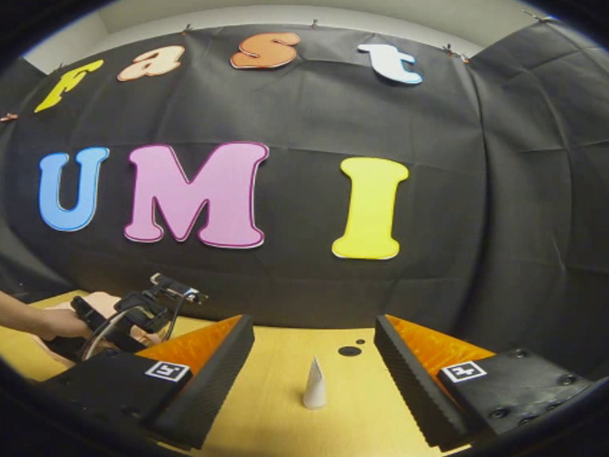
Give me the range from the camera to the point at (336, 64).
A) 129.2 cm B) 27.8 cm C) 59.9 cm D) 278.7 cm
C
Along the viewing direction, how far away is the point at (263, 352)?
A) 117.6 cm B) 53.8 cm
B
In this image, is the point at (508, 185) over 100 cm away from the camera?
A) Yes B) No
B
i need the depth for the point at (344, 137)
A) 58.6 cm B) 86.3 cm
A
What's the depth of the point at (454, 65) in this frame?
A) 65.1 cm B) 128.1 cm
A
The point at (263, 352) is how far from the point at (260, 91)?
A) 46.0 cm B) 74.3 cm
B
